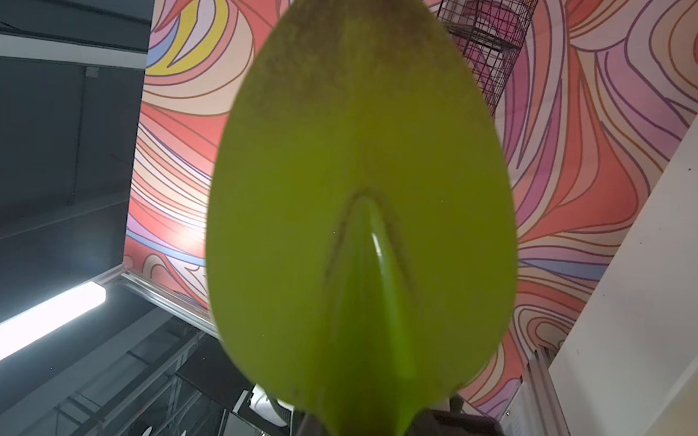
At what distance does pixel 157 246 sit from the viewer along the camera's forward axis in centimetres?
88.4

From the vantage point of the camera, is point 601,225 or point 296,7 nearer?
point 296,7

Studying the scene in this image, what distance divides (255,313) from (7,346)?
872 mm

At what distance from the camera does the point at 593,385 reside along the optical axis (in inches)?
19.22

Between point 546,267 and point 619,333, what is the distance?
0.621ft

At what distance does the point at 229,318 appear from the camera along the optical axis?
0.083 m

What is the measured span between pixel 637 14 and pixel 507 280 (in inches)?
25.75

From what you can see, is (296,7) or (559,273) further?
(559,273)

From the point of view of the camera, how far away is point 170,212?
847 mm

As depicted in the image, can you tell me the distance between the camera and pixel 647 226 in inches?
19.31

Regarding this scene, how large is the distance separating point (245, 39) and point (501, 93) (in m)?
0.478

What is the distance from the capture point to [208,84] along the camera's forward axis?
28.99 inches

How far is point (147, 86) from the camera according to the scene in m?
0.778

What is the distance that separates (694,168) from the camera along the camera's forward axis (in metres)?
0.439

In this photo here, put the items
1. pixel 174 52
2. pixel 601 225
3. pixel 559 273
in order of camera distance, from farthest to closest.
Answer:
1. pixel 174 52
2. pixel 559 273
3. pixel 601 225

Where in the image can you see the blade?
(359, 185)

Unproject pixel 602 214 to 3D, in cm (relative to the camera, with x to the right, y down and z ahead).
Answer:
(43.3, -0.7, 60.0)

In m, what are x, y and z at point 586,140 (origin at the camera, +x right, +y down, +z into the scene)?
(0.393, -0.120, 0.578)
